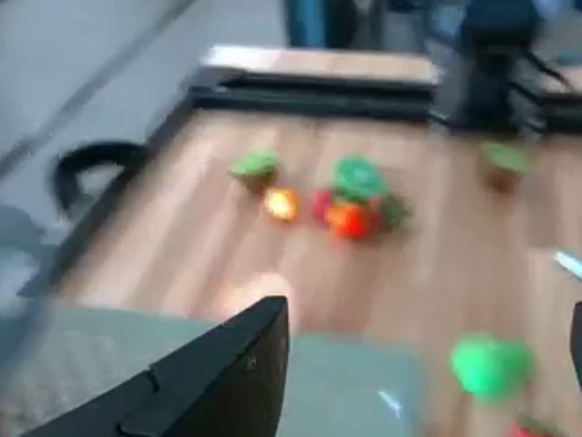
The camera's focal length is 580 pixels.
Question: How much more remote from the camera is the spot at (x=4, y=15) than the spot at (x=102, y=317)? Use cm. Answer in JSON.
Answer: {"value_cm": 342.2}

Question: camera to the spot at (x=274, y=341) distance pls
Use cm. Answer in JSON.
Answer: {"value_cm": 9.5}

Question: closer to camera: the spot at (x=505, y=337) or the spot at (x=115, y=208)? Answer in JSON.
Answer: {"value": "spot at (x=505, y=337)"}

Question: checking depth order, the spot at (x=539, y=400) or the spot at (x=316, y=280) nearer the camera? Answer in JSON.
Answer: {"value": "spot at (x=539, y=400)"}

